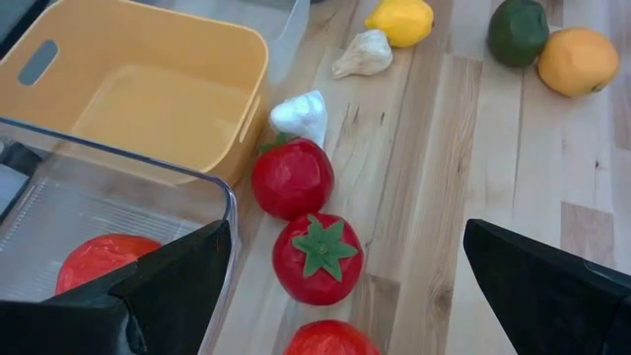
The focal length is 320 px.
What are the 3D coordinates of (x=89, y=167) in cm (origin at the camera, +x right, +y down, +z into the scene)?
(-21.7, -1.3, 30.0)

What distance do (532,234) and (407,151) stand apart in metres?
0.134

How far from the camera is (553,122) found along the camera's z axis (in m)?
0.329

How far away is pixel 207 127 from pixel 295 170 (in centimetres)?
13.3

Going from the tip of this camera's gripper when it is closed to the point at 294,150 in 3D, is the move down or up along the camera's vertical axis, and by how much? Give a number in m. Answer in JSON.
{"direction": "up", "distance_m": 0.043}

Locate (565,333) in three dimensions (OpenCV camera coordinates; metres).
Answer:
(0.054, 0.033, 0.069)

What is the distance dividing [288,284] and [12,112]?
26.8 centimetres

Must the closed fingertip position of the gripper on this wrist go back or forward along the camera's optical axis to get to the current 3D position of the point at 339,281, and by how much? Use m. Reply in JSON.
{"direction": "forward", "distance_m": 0.103}

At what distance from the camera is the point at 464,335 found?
0.255 m

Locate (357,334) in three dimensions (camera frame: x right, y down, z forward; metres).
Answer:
(0.027, 0.106, 0.220)

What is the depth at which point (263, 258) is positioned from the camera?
277 millimetres

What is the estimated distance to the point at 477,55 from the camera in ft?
1.187

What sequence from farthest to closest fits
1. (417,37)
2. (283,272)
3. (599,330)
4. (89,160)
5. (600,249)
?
(417,37) > (600,249) > (89,160) > (283,272) > (599,330)

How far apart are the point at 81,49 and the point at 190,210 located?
0.190 metres

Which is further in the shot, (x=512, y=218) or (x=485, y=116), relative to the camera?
(x=485, y=116)

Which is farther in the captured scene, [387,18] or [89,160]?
[387,18]

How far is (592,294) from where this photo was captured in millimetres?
62

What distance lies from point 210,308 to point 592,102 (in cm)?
42.5

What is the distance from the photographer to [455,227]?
288mm

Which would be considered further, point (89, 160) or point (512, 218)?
point (512, 218)

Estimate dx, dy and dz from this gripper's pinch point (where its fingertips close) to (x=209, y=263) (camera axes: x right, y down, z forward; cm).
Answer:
(-4.1, 0.4, -1.9)

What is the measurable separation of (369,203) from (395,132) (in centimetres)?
8.2

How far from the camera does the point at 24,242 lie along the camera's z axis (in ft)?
0.907

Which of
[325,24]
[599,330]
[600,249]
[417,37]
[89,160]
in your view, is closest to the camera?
[599,330]

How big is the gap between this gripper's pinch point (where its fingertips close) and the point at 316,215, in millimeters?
123

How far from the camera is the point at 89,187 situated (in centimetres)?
29.5

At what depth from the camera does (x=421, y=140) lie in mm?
321
